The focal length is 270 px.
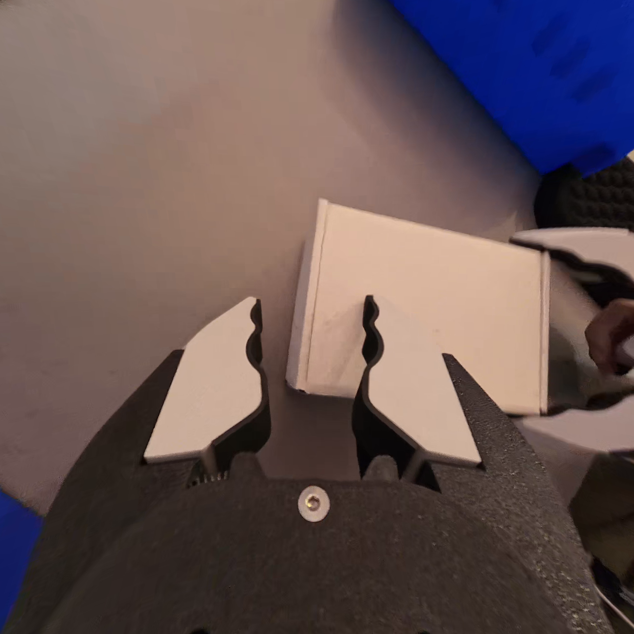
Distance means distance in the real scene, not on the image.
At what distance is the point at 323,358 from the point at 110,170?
18.4cm

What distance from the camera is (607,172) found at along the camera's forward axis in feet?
0.794

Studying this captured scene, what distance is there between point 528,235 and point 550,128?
0.120 m

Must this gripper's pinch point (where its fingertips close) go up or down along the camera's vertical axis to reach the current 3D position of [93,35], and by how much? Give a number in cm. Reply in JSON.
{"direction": "up", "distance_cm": 18.2}

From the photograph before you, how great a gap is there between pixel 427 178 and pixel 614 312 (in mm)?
174

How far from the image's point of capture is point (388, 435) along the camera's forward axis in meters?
0.067

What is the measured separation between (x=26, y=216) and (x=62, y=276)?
0.042m

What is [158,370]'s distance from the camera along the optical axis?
8.2 centimetres

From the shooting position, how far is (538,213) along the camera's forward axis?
24.3cm

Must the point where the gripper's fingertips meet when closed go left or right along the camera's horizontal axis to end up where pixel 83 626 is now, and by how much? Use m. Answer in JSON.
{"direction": "left", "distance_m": 0.031}

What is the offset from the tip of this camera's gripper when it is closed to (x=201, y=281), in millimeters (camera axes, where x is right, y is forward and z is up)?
(-76, 34, 16)

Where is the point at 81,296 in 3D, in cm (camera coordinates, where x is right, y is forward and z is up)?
(-14.4, 16.2, 1.2)

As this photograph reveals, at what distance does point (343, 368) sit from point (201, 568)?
102mm

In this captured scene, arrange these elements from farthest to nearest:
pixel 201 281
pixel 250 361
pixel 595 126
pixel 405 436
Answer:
pixel 595 126, pixel 201 281, pixel 250 361, pixel 405 436

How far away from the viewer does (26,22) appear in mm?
172

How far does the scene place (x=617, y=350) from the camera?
0.651ft

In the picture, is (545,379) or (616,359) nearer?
(545,379)

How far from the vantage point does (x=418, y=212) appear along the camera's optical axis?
220 millimetres

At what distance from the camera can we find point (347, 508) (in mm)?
49

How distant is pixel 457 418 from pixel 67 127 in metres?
0.265

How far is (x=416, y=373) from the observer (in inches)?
3.28

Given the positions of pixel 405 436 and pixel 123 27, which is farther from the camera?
pixel 123 27

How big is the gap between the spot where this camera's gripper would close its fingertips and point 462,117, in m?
0.238

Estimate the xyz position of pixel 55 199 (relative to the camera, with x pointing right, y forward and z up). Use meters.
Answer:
(-0.162, 0.165, 0.073)

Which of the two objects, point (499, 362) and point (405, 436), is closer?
point (405, 436)

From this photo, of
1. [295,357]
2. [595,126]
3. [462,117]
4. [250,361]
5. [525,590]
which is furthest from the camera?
[462,117]

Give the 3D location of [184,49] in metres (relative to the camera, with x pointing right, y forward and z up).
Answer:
(-0.096, 0.192, 0.194)
